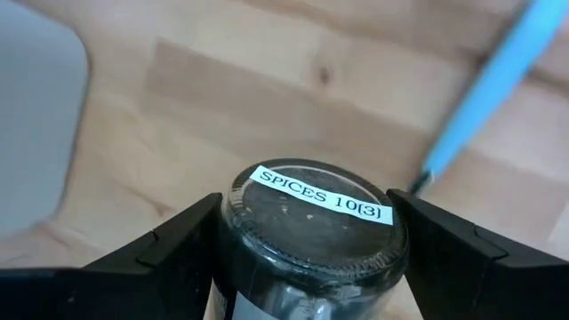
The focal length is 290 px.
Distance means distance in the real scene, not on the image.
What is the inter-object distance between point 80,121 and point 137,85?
45 millimetres

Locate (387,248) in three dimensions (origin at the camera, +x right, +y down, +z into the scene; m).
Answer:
(0.028, 0.023, 0.076)

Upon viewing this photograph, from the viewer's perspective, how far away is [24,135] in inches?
5.61

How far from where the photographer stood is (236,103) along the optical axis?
0.157m

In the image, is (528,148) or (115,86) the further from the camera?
(115,86)

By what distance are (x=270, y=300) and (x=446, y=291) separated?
0.157ft

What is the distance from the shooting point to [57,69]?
151mm

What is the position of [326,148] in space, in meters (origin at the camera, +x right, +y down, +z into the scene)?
(0.023, -0.006, 0.151)

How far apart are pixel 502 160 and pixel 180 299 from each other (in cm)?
14.9

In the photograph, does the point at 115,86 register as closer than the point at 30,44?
No

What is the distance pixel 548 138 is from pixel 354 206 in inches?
4.38

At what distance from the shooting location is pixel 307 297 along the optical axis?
0.067 m

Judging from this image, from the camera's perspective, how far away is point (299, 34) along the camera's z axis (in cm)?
14.7

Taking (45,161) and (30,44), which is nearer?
(30,44)

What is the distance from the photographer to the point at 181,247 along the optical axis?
0.070 meters

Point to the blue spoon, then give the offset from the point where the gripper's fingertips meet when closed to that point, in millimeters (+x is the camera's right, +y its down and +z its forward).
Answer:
[484, 93], offset (78, -47, 17)

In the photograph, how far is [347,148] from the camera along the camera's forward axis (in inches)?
5.86

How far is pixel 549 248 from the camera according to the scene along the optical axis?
137 millimetres

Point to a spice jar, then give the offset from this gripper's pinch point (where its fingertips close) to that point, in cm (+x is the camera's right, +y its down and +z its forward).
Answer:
(311,227), offset (-0.3, 0.0, -3.1)
